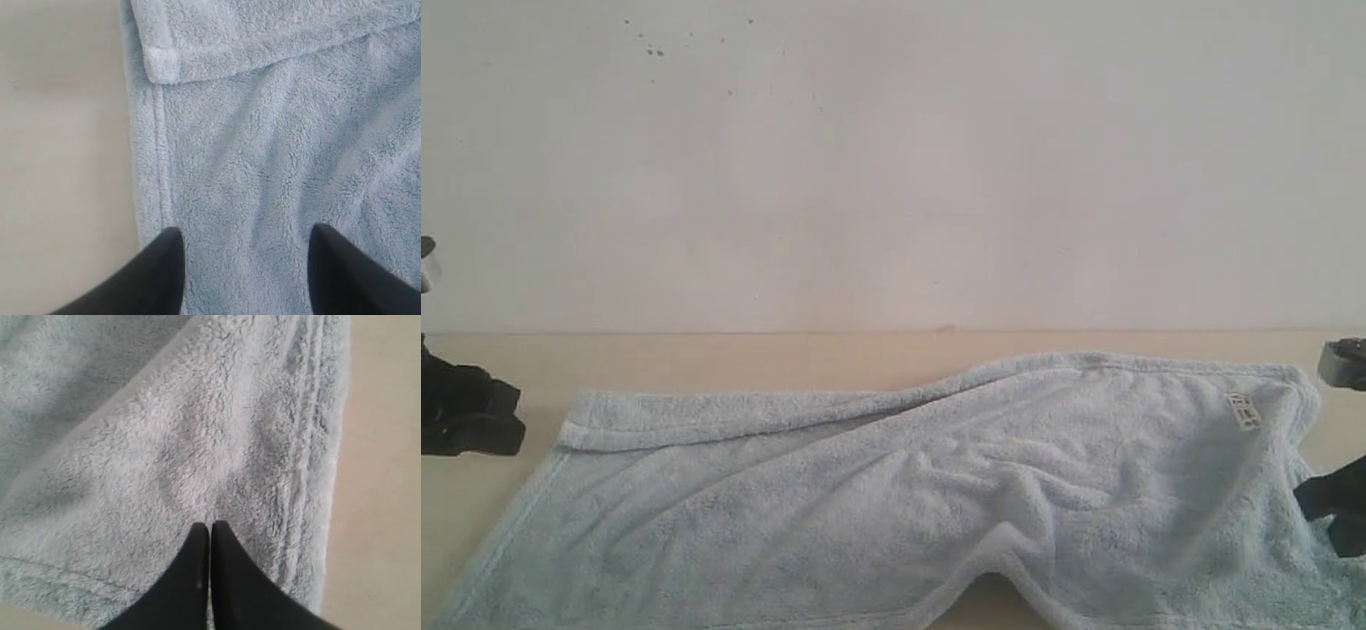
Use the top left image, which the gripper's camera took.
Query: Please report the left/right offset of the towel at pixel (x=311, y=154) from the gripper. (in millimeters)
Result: right: 42 mm
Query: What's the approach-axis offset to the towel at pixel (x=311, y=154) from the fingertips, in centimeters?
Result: about 14.3 cm
